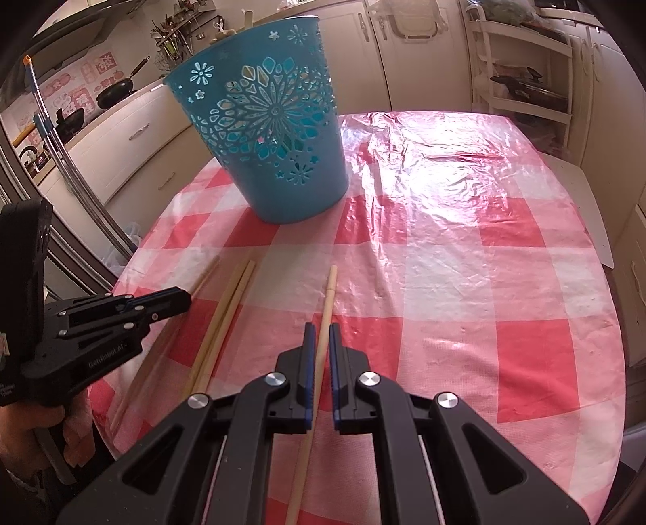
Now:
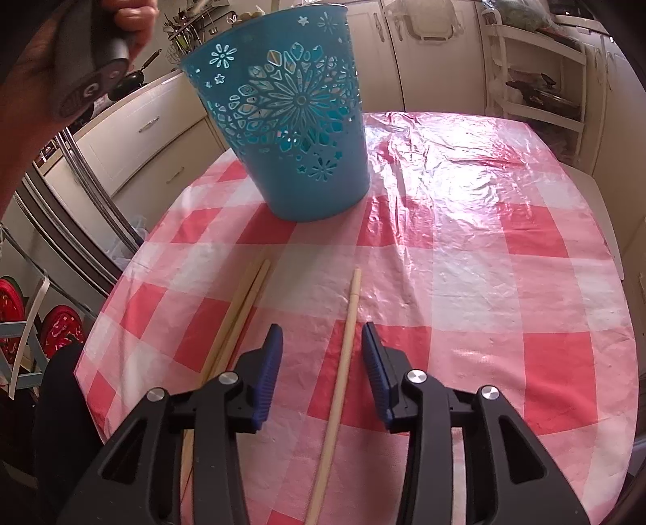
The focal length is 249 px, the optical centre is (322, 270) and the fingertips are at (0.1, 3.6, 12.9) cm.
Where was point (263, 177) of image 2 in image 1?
[245, 183]
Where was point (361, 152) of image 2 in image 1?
[338, 155]
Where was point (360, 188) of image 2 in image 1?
[338, 189]
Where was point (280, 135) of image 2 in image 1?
[257, 144]
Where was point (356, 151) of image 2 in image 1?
[332, 154]
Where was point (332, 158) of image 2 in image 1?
[309, 163]
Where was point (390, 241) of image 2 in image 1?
[365, 238]
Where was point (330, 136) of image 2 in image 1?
[305, 142]
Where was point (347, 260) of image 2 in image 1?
[325, 258]
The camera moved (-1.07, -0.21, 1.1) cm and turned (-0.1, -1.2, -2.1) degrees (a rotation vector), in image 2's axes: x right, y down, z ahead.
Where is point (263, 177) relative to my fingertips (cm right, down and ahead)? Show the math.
Match in image 1: (245, 183)
Lens distortion: small
With the camera's turn undone = (245, 183) rotated by (0.1, 1.2, 2.1) degrees = (254, 180)
Disparity in x = 254 - 263 = -9 px, too small to triangulate
Depth ≈ 17.3 cm
Right of the camera ≈ -4.4 cm
Down from the camera ≈ -6.9 cm
From the fingertips = (right, down, depth) - fingertips = (-4.4, -6.9, 17.3) - (0.1, 3.6, 12.9) = (-4.5, -10.5, 4.4) cm
Between the fingers? no
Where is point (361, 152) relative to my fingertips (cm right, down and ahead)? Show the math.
Match in image 1: (338, 155)
Lens distortion: too large to triangulate
Depth ≈ 17.7 cm
Right of the camera ≈ 3.0 cm
Down from the camera ≈ -9.2 cm
From the fingertips = (right, down, depth) - fingertips = (3.0, -9.2, 17.7) - (0.1, 3.6, 12.9) = (2.9, -12.8, 4.8) cm
Between the fingers? no
